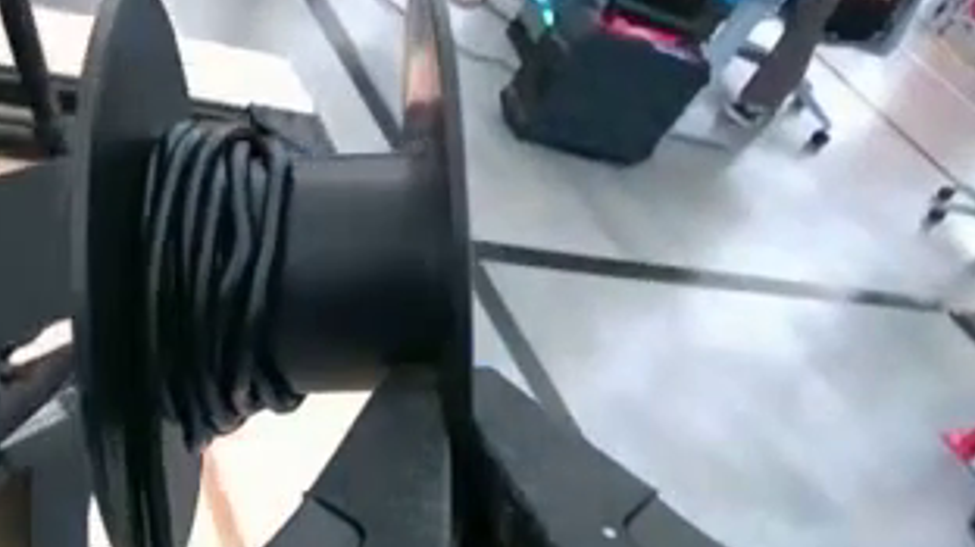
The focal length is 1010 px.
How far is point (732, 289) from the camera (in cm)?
284.4
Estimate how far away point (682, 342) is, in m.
2.499
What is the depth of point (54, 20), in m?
0.743
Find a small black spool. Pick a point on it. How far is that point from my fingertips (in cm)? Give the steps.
Where the fingertips would meet: at (443, 417), depth: about 10.9 cm
Small black spool: at (360, 311), depth: about 11.8 cm
Ahead = object depth - fingertip depth = 11.8 - 10.9 = 0.9 cm
Right of the fingertips: about -0.9 cm
Down from the fingertips: about -1.1 cm
Distance = sqrt(ahead^2 + right^2 + down^2) = sqrt(0.9^2 + (-0.9)^2 + (-1.1)^2) = 1.7 cm
